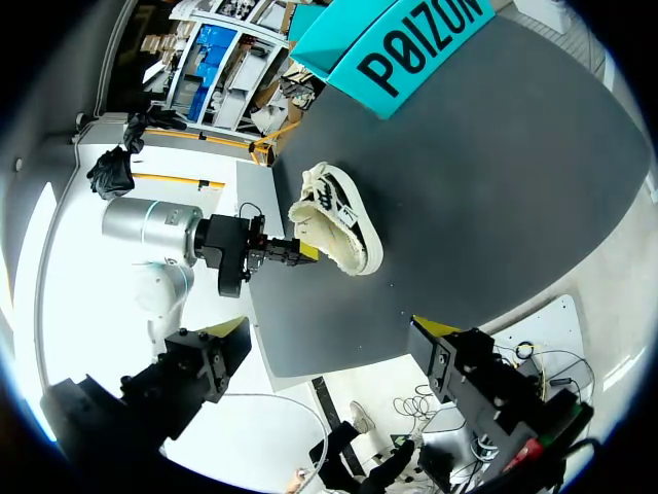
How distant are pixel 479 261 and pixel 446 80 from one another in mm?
310

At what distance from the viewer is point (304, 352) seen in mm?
537

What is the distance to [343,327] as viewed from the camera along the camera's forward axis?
0.430m

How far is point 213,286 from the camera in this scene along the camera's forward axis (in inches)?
58.84

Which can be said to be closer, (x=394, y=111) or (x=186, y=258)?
(x=186, y=258)

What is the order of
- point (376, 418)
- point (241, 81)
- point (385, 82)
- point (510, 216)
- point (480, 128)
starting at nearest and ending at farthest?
point (510, 216) → point (480, 128) → point (385, 82) → point (376, 418) → point (241, 81)

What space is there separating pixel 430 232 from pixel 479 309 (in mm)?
137

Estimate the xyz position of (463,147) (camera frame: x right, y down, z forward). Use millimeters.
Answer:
(197, -145, 254)

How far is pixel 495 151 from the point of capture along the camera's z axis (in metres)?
0.216

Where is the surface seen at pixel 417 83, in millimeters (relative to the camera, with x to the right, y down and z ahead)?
(160, -295, 291)

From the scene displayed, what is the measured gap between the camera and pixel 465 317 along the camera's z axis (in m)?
0.250

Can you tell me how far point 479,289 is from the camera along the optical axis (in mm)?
238

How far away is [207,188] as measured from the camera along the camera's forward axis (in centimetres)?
182.8

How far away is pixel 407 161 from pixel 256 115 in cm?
248.4

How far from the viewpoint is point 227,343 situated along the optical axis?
8.2cm

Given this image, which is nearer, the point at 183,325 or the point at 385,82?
the point at 385,82

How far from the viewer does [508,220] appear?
0.688ft

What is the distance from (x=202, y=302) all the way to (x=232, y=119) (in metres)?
1.880

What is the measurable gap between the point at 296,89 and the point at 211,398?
1.960 metres

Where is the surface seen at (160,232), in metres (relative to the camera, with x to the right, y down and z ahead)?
(-0.236, -0.018, 0.233)

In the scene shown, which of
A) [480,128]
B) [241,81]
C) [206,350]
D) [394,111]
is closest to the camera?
[206,350]

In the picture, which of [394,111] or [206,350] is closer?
[206,350]

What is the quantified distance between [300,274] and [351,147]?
0.333 m
